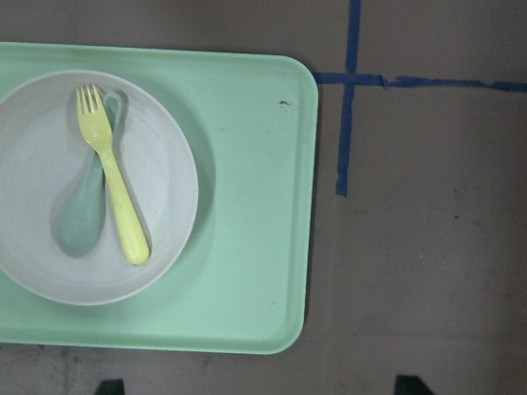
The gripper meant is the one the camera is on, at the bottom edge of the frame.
From the current fingertip position, the plate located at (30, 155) is reached by moving 187 mm left, 97 mm up and 250 mm forward.
The side offset from the fingertips to the fork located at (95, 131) works out to 122 mm left.
With respect to the fingers, the spoon is located on the left.
For the jaws to point directly at the fork, the camera frame direction is up.
